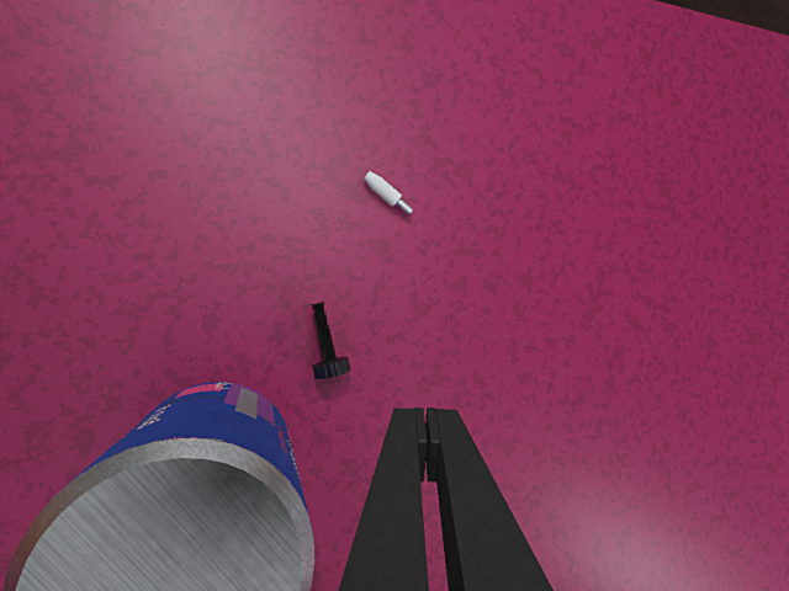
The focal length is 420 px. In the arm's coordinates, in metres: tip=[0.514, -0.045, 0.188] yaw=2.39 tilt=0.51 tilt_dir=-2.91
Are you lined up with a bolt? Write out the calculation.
Bolt: at (328, 351)
Spot straight below the gripper: (343, 371)
Error right in the picture ≈ -0.010 m
Error up in the picture ≈ 0.012 m
Picture right, in the arm's axes = (cos(yaw), sin(yaw)) = (cos(2.39), sin(2.39)) = (-0.731, 0.683)
Picture up, in the arm's axes = (-sin(yaw), cos(yaw)) = (-0.683, -0.731)
Move = error right * picture right + error up * picture up = -0.010 * (-0.731, 0.683) + 0.012 * (-0.683, -0.731) = (-0.001, -0.016) m
New position = tip + move = (0.514, -0.045) + (-0.001, -0.016) = (0.513, -0.061) m
Distance to move = sqrt((-0.001)^2 + (-0.016)^2) = 0.016 m
Lined up (within 0.02 m)? 0.016 < 0.02, so yes
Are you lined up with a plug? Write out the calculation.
Plug: at (387, 192)
Spot straight below the gripper: (343, 371)
Error right in the picture ≈ 0.021 m
Error up in the picture ≈ 0.102 m
Picture right, in the arm's axes = (cos(yaw), sin(yaw)) = (cos(2.39), sin(2.39)) = (-0.731, 0.683)
Picture up, in the arm's axes = (-sin(yaw), cos(yaw)) = (-0.683, -0.731)
Move = error right * picture right + error up * picture up = 0.021 * (-0.731, 0.683) + 0.102 * (-0.683, -0.731) = (-0.085, -0.060) m
New position = tip + move = (0.514, -0.045) + (-0.085, -0.060) = (0.429, -0.105) m
Distance to move = sqrt((-0.085)^2 + (-0.060)^2) = 0.104 m
Lined up (within 0.02 m)? 0.104 >= 0.02, so no
